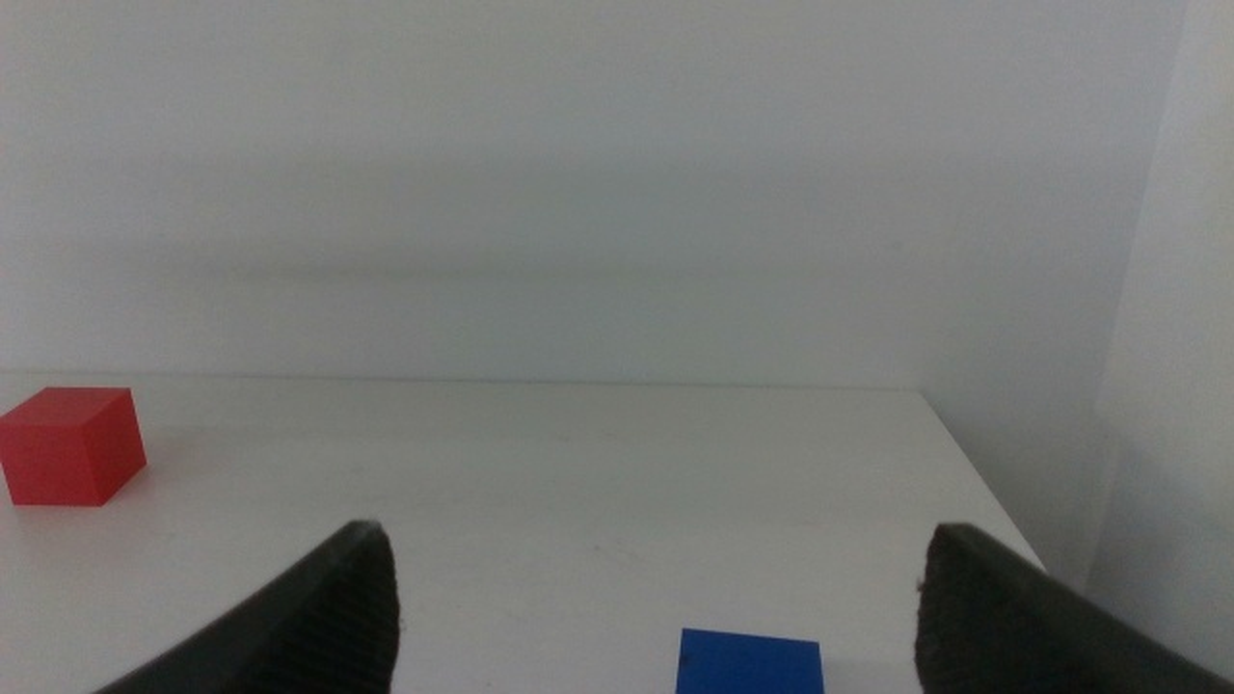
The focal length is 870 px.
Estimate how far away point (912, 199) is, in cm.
60.9
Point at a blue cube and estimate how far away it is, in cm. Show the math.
Location: (729, 664)
Edges: (679, 661), (820, 661)
Size in pixels = 820 - 679 = 141 px
Actual size ~ 5.2 cm
Distance = focal length * actual size / size in pixels = 870 * 5.2 / 141 = 32.1 cm
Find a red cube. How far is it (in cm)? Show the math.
Location: (70, 436)
Edges: (73, 388), (73, 504)
Size in pixels = 504 - 388 = 116 px
Actual size ~ 6.9 cm
Distance = focal length * actual size / size in pixels = 870 * 6.9 / 116 = 51.8 cm
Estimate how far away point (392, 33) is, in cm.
58.6
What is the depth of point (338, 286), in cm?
65.2
